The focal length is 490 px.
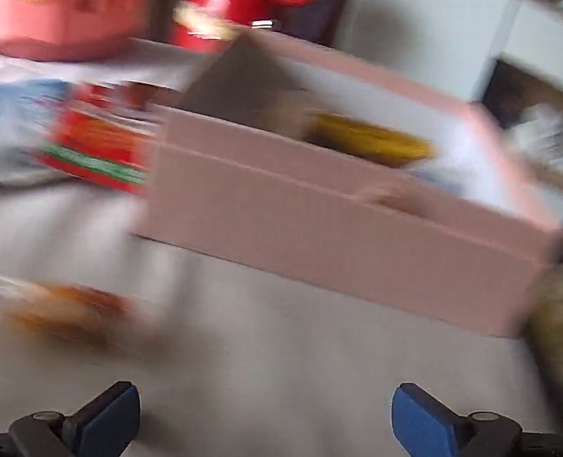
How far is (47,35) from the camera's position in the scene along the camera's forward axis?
360mm

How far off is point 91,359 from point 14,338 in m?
0.033

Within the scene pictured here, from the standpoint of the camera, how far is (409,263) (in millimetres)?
229

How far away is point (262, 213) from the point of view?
0.222m

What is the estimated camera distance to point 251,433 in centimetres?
16.4

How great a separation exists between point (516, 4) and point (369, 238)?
1.372m

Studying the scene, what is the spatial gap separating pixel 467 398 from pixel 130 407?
157mm

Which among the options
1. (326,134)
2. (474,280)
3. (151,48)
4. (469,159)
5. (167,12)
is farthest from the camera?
(167,12)

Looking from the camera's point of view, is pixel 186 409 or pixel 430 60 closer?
pixel 186 409

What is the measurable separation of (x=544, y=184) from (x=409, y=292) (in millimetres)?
1515

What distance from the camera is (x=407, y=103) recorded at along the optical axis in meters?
0.382

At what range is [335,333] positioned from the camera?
21.7cm

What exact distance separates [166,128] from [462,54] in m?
1.370

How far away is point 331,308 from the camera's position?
0.230 m

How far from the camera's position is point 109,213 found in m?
0.244

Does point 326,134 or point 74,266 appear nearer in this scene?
point 74,266

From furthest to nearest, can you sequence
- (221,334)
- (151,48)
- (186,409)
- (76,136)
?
1. (151,48)
2. (76,136)
3. (221,334)
4. (186,409)

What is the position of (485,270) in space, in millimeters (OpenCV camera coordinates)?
(101, 19, 228)

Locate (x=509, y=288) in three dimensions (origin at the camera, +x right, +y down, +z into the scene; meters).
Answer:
(0.117, 0.028, 0.231)

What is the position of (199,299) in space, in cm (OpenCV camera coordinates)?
(-3.6, 3.1, 21.2)

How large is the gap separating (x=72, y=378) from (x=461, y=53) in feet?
4.762

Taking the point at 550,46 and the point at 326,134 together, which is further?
the point at 550,46

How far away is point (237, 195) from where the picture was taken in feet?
0.719
